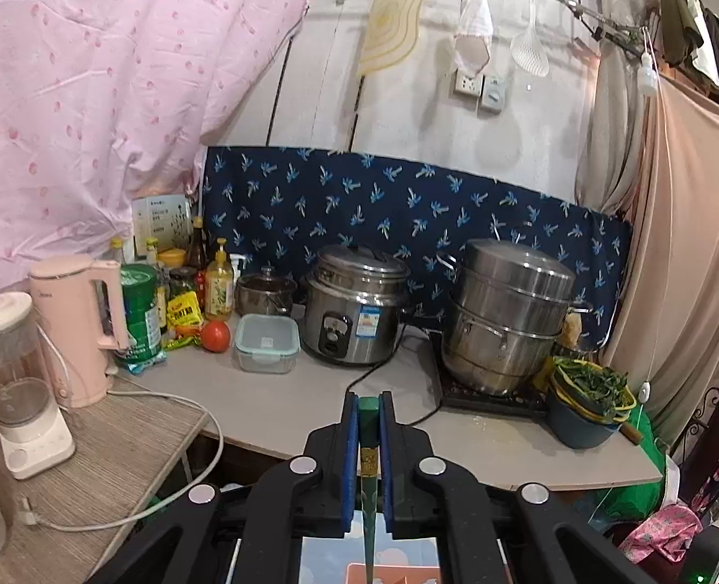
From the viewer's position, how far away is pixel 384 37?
0.71m

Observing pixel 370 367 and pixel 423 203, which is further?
pixel 423 203

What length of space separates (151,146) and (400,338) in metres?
0.93

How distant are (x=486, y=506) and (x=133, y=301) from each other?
0.68 metres

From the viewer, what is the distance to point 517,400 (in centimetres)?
68.9

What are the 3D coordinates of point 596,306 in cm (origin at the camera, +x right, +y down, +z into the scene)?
(75.3, 3.4, 85.9)

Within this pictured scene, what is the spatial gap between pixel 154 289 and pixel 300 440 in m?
0.42

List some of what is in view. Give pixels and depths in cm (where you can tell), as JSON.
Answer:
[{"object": "green chopstick", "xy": [369, 509]}, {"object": "rice cooker", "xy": [357, 310], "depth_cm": 73.9}, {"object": "pink kettle", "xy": [82, 332]}, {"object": "steel steamer pot", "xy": [508, 315], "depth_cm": 62.8}, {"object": "blender", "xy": [12, 386]}, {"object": "cable", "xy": [160, 506]}]

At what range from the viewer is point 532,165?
974 mm

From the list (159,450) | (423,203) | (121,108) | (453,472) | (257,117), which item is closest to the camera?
(453,472)

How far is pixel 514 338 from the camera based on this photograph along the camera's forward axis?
0.63 m

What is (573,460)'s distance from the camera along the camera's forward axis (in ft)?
1.80

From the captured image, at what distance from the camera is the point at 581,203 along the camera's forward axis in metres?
0.96

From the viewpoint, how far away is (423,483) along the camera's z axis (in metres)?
0.07

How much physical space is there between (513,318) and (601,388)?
25.8cm

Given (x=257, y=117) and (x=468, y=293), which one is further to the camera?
(x=257, y=117)

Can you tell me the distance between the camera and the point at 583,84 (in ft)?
2.80

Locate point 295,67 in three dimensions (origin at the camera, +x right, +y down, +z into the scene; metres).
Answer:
(-0.224, -0.787, 0.948)
